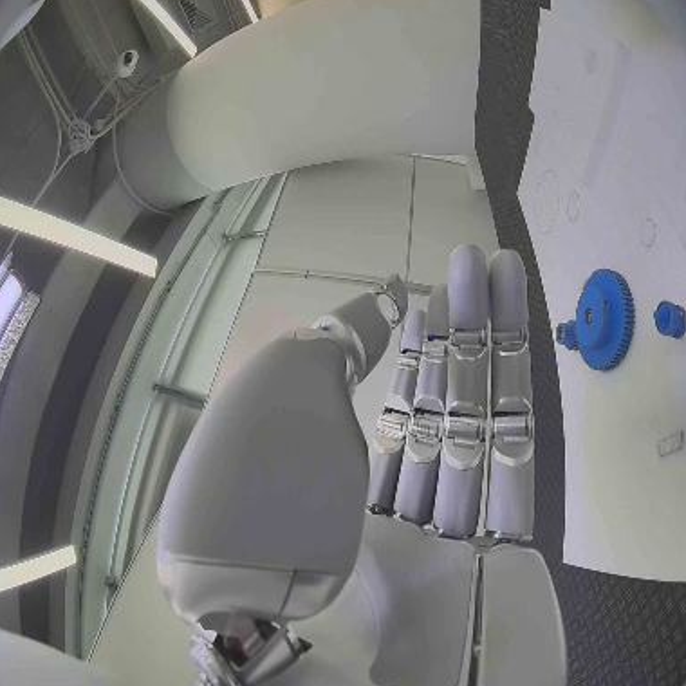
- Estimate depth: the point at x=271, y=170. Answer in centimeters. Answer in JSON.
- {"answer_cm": 137.0}
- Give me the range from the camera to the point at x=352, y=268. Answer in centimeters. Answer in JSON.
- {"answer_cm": 119.2}
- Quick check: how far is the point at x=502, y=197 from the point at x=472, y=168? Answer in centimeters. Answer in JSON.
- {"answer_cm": 112.1}
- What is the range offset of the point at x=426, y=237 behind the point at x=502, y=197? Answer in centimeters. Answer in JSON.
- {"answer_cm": 86.1}
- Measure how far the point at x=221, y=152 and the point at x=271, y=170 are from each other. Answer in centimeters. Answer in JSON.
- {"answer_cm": 32.2}
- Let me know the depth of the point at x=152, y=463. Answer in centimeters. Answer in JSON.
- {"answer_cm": 107.2}
